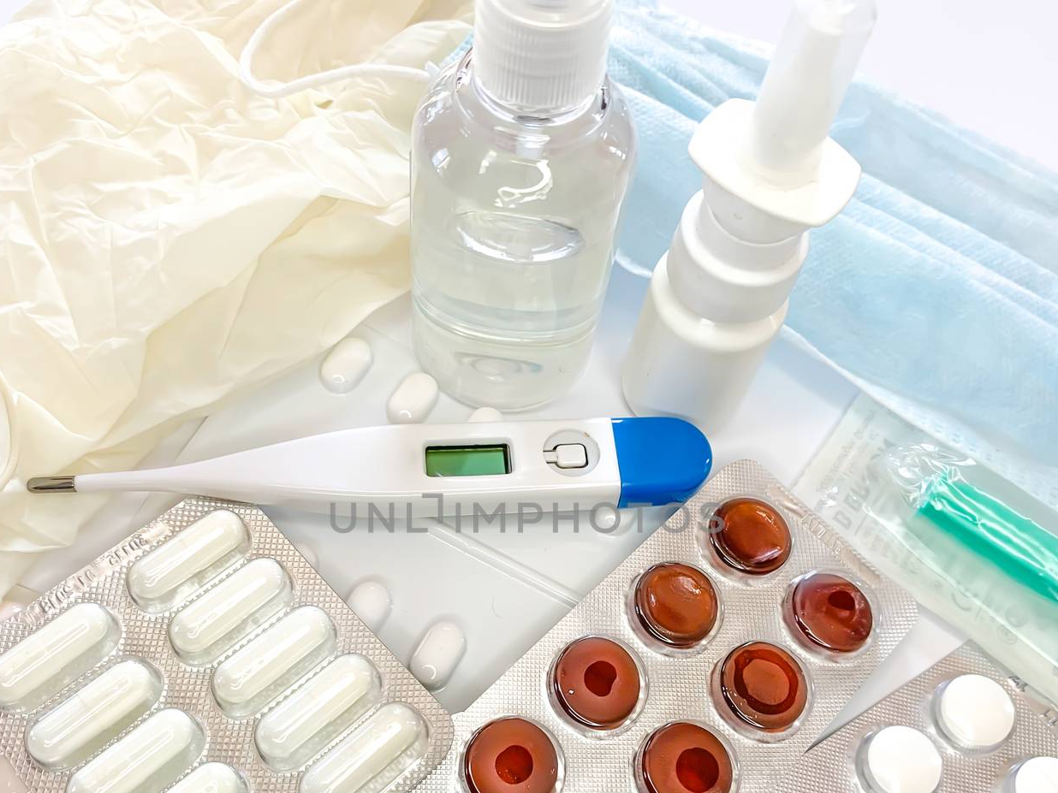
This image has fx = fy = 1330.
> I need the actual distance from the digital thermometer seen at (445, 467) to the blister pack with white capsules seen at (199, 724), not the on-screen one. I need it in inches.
2.4
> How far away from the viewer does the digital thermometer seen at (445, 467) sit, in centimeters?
23.8
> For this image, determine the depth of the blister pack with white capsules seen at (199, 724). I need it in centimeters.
22.6
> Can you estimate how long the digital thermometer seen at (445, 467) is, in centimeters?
12.1
